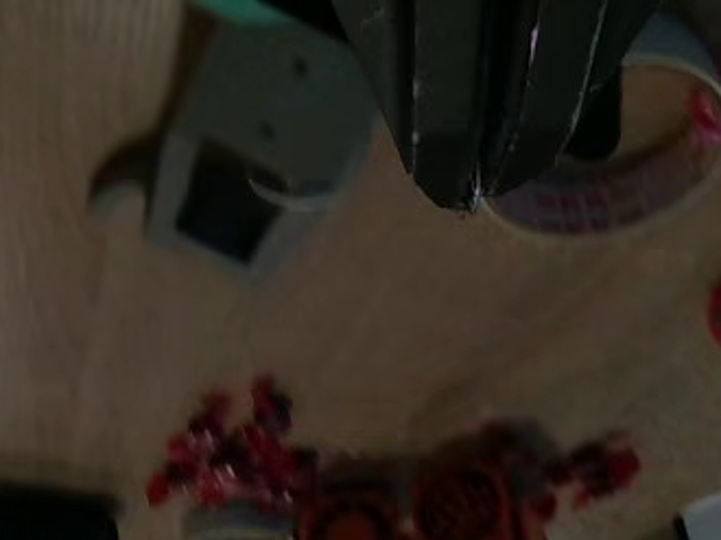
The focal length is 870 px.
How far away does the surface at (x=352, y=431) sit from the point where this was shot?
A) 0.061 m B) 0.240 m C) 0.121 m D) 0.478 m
D) 0.478 m

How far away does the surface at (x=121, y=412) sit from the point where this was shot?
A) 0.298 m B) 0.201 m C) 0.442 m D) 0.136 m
C) 0.442 m

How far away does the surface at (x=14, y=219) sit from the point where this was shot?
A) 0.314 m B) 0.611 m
A) 0.314 m

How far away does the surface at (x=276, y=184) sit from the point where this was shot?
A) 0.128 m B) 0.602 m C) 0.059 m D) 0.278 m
D) 0.278 m

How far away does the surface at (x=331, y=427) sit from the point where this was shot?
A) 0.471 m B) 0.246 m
A) 0.471 m

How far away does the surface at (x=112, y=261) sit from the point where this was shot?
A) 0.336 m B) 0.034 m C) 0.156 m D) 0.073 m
A) 0.336 m

